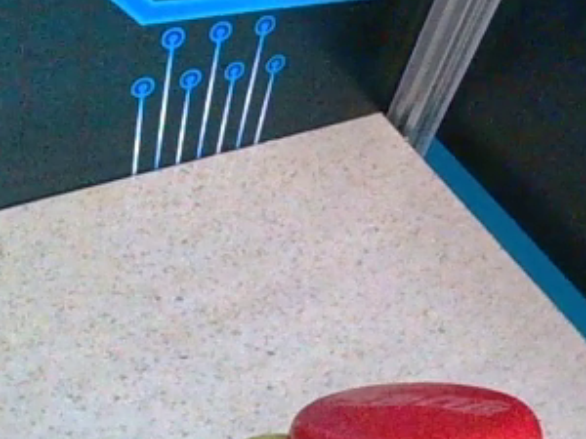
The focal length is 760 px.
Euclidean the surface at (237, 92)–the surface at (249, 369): 21.9 centimetres.
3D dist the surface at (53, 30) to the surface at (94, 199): 14.6 centimetres.
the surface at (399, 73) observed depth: 70.9 centimetres.
